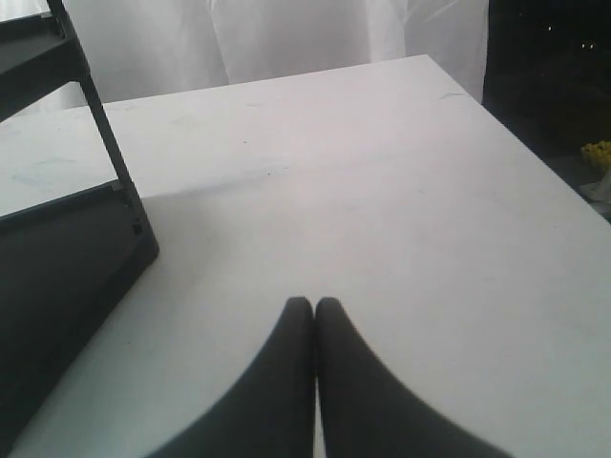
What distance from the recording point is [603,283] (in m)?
0.342

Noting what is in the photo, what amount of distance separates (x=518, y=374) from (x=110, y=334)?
0.897 feet

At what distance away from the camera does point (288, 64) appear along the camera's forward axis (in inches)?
33.39

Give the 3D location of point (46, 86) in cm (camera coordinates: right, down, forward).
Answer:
(-16.9, -8.1, 31.2)

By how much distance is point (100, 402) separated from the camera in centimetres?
29.4

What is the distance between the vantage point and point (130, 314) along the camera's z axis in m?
0.355

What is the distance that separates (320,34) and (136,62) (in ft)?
1.068

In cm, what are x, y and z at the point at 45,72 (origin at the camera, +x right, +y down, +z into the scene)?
(-16.8, -9.0, 30.8)

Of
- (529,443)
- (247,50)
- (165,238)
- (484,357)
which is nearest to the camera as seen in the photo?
(529,443)

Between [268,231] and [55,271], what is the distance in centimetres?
17.5

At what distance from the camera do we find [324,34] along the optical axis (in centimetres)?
82.9

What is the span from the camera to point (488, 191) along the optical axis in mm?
449

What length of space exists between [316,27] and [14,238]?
1.942ft

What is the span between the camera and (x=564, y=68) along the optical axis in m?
1.639

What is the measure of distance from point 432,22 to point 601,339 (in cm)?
65.3

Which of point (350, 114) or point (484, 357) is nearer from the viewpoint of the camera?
point (484, 357)

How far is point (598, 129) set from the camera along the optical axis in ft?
4.963

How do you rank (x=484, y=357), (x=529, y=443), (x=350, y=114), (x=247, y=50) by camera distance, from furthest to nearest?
(x=247, y=50), (x=350, y=114), (x=484, y=357), (x=529, y=443)

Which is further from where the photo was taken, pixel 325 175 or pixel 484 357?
pixel 325 175

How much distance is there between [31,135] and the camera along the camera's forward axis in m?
0.667

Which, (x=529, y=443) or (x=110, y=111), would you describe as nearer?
(x=529, y=443)

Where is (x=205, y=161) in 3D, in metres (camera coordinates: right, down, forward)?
(-0.116, -0.057, 0.554)

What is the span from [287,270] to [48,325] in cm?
17.4
